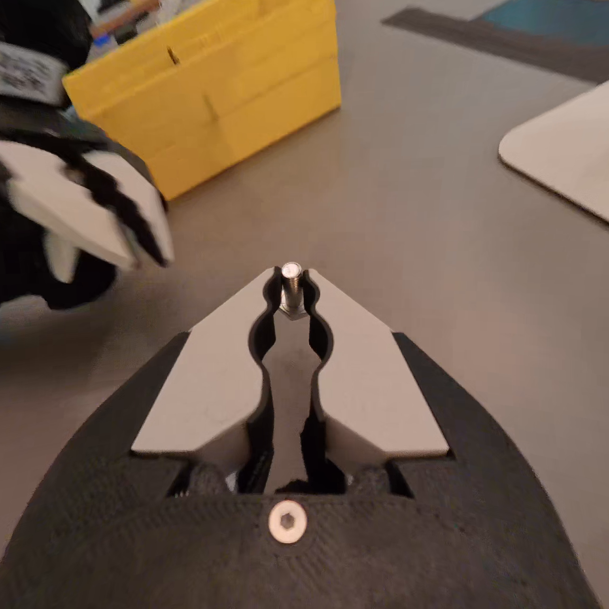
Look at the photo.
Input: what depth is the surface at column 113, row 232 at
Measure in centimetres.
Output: Roughly 14.2 cm.
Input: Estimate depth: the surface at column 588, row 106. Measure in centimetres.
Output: Roughly 24.1 cm.
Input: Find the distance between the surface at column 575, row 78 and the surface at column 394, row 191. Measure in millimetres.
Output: Roughly 180 mm.
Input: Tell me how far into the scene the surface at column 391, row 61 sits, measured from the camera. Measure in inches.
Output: Roughly 15.0 in.
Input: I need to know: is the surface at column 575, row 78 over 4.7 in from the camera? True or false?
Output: True.
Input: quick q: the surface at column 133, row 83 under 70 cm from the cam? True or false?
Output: True.
